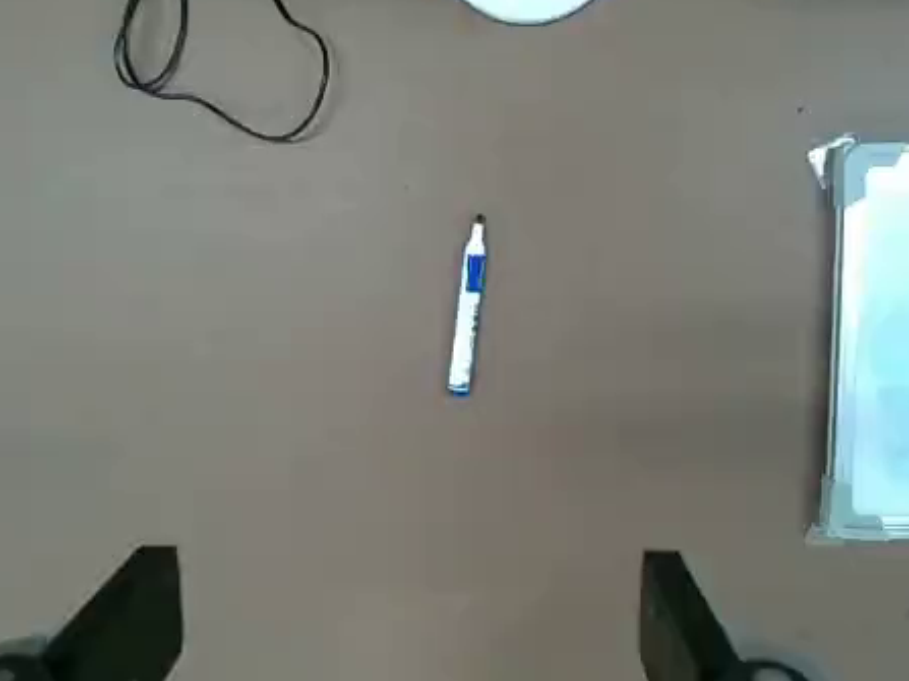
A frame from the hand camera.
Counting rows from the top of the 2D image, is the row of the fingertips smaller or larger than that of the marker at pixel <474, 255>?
larger
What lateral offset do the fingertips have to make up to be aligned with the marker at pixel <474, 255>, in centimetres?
1.4 centimetres right
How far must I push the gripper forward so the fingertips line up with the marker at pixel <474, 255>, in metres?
0.447 metres
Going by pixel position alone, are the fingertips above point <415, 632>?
yes
